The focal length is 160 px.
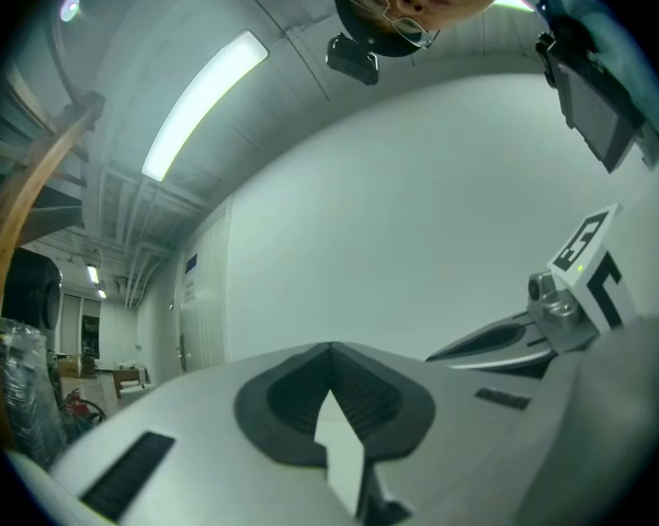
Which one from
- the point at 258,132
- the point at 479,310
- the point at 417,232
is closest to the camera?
the point at 479,310

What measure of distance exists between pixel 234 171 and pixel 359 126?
2.745 ft

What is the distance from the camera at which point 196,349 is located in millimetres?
701

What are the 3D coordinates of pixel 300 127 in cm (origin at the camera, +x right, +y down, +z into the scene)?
(-15.4, -74.3, 75.2)

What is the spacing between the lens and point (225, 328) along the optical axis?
0.635 m

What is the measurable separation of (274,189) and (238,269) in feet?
1.310

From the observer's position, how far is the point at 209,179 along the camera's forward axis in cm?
90.6

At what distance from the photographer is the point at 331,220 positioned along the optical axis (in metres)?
0.523

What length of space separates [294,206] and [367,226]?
0.314 metres

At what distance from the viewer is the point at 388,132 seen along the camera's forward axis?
0.500 m

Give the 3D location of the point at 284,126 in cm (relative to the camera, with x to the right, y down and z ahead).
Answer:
(-25.3, -77.8, 76.7)

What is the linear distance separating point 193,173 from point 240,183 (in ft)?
1.265

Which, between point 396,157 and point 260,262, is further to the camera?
point 260,262

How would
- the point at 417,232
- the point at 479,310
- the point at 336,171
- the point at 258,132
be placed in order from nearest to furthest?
the point at 479,310
the point at 417,232
the point at 336,171
the point at 258,132

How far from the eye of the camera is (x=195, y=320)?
75.5cm

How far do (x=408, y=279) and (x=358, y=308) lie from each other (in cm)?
14.2

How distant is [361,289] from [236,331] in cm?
54.9

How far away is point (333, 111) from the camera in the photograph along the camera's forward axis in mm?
672

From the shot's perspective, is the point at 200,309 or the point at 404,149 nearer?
the point at 404,149

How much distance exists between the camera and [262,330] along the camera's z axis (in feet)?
1.777

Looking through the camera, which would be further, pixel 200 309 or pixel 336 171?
pixel 200 309

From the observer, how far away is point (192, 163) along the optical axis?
2.478 feet

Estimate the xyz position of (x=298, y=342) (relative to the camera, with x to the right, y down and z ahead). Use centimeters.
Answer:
(-9.2, 24.0, 46.4)
